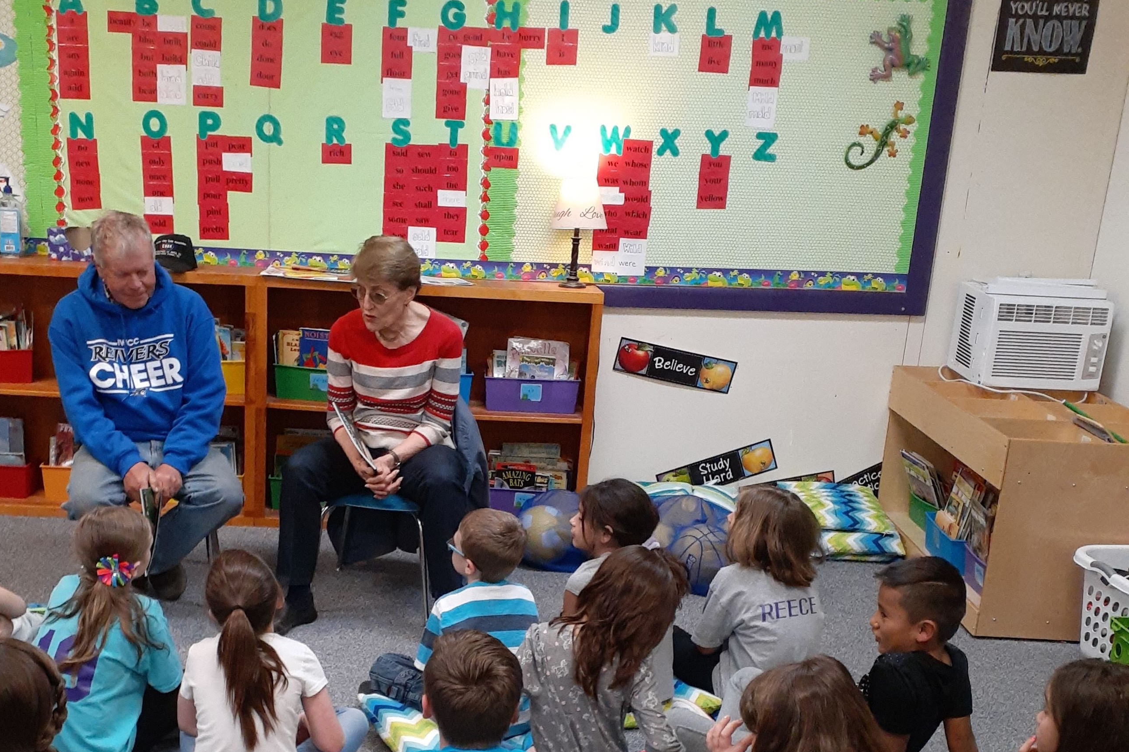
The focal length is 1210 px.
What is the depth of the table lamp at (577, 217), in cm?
412.5
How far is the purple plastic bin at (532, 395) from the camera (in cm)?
429.7
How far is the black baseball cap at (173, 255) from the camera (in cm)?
414.8
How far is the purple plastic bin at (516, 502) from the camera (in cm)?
443.8
